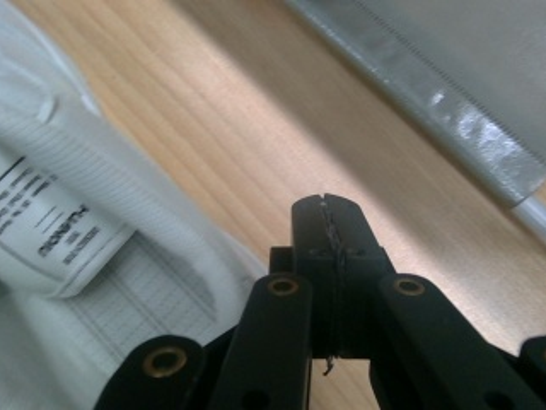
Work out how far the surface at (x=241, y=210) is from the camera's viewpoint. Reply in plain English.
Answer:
Along the camera's viewing axis, the surface at (x=241, y=210) is 181 mm out.
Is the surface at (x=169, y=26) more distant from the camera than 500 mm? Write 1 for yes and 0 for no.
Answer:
0
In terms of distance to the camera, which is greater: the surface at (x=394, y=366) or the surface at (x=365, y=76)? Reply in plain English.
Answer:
Between the surface at (x=394, y=366) and the surface at (x=365, y=76), the greater distance from the camera belongs to the surface at (x=365, y=76).
